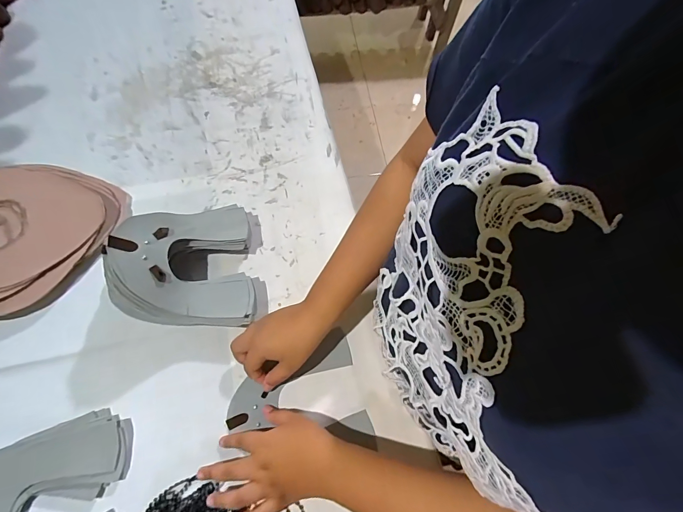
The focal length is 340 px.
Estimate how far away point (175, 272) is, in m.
0.38
